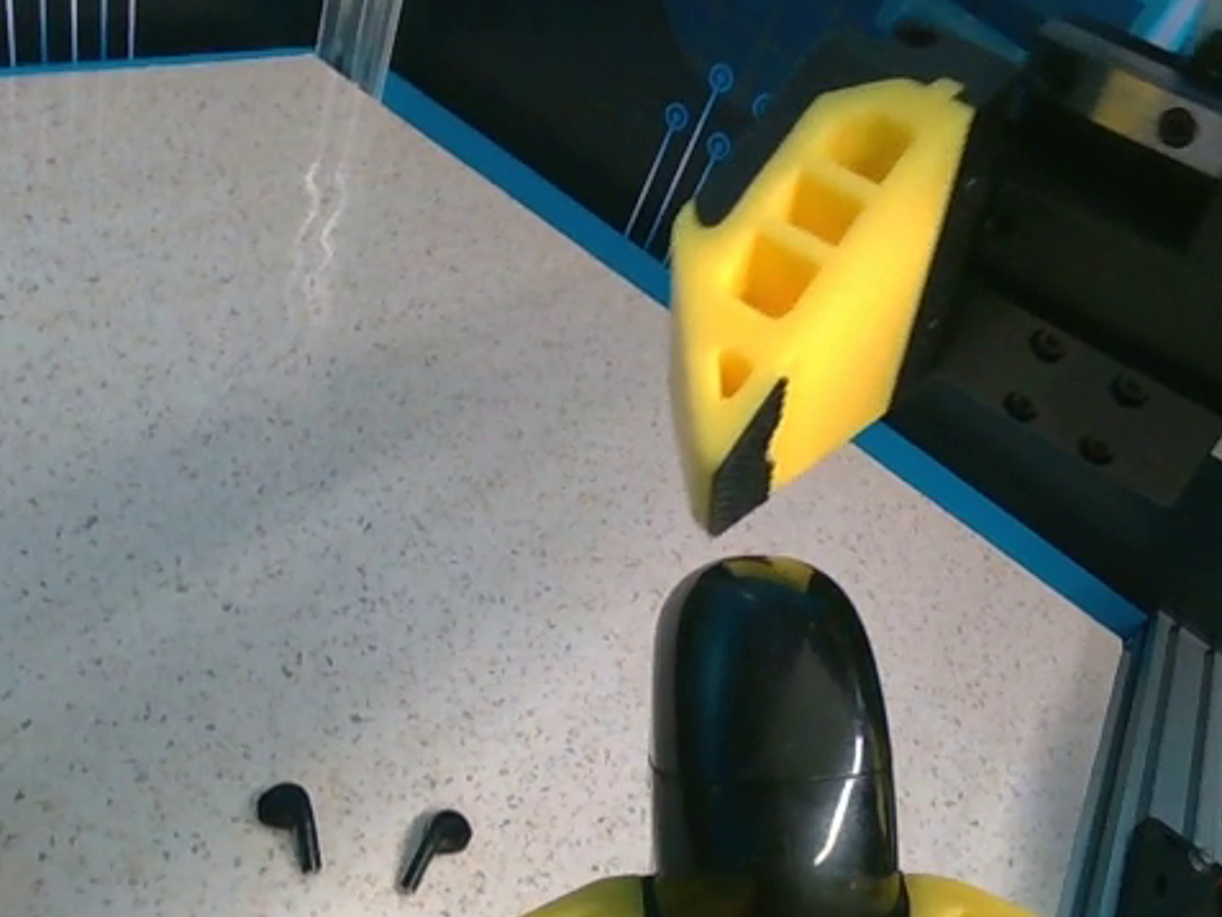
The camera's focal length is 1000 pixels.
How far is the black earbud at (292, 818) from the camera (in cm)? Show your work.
Physical span: about 2.8 cm
Edge pixels: (268, 789), (319, 850)
Span in pixels = sqrt((319 - 268)^2 + (850 - 789)^2) = 80 px
Depth = focal length * physical span / span in pixels = 1000 * 2.8 / 80 = 35.0 cm
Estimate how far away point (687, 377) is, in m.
0.126
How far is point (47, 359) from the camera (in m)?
0.421
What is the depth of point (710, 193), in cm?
13.3
